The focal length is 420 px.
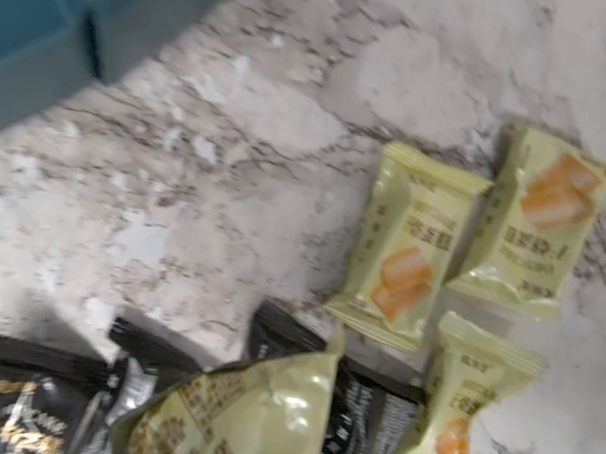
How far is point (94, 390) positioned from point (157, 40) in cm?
13.3

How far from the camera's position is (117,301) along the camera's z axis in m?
0.166

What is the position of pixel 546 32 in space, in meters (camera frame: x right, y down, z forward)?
(0.114, -0.088, 0.257)

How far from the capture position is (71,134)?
0.520ft

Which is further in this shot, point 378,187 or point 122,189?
point 378,187

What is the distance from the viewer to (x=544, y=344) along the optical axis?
0.874 feet

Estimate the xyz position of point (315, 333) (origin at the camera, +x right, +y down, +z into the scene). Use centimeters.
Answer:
(0.5, 4.9, 20.9)

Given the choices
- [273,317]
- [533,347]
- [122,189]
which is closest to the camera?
[122,189]

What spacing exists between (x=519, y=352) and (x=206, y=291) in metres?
0.160

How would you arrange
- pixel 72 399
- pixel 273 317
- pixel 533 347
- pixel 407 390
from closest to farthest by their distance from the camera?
pixel 72 399 < pixel 273 317 < pixel 407 390 < pixel 533 347

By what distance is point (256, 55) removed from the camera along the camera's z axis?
0.632ft

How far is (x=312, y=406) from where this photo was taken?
0.081 metres

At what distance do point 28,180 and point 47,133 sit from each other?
20 mm

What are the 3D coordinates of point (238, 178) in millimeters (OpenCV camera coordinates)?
(-30, -20, 190)

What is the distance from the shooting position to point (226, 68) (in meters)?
0.187

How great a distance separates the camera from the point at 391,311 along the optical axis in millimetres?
207

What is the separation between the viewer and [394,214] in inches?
8.06

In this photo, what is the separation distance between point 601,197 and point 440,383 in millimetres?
107

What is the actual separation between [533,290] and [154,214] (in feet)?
0.610

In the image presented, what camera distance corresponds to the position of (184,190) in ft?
0.588

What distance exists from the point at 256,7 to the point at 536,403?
24.6cm

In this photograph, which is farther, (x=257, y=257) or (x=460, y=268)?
(x=460, y=268)

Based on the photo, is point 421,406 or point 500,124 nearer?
point 421,406
